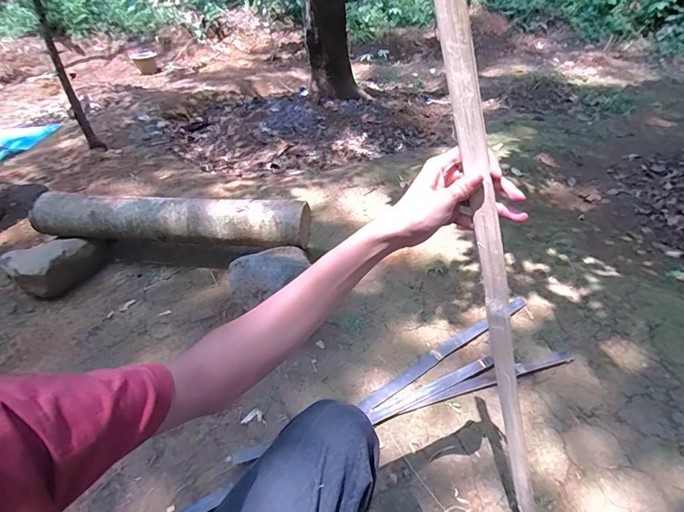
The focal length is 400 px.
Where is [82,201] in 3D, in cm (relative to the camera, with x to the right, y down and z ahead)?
(-94.0, -19.6, 144.3)

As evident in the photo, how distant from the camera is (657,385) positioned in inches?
39.23

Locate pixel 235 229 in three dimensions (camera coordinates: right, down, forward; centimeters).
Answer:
(-35.5, -8.8, 132.3)

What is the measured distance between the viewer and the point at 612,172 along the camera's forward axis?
211.7 centimetres

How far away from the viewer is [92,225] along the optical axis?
1.427 meters

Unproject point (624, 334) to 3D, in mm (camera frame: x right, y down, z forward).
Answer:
(799, 224, 1128)

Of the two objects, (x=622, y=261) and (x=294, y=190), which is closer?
(x=622, y=261)

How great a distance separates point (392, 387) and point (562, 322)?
0.565 m

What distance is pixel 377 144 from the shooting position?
2529 mm

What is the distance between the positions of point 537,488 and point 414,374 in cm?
35.5

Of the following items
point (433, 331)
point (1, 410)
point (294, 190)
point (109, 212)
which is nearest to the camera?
point (1, 410)

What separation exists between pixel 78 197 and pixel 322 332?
104.9 centimetres

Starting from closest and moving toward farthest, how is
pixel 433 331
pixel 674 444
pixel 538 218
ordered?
pixel 674 444 < pixel 433 331 < pixel 538 218

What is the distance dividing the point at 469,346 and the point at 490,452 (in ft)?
1.005

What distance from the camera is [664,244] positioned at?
1538 mm

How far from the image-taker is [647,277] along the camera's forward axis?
131.9 cm

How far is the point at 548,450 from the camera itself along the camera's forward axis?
873 mm

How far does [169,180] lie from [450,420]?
1.898m

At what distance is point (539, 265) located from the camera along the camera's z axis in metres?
1.400

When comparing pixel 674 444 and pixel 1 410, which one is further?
pixel 674 444

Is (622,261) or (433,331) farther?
(622,261)

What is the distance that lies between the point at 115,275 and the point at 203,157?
1326 millimetres

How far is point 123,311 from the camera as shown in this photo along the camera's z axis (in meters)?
1.373
